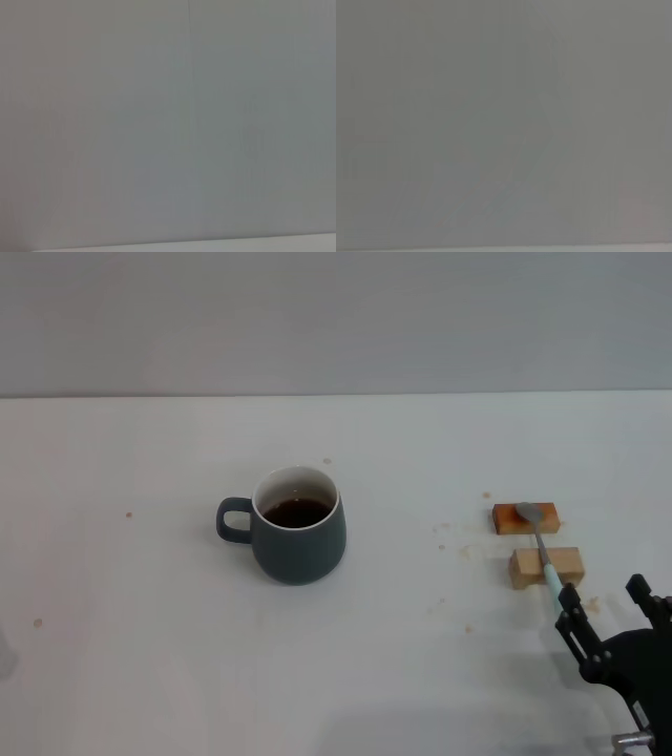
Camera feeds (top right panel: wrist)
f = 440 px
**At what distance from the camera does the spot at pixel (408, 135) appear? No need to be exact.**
52 cm

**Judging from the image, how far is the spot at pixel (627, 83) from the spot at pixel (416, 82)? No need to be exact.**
25 cm

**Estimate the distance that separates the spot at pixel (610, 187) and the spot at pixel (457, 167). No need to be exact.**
19 cm

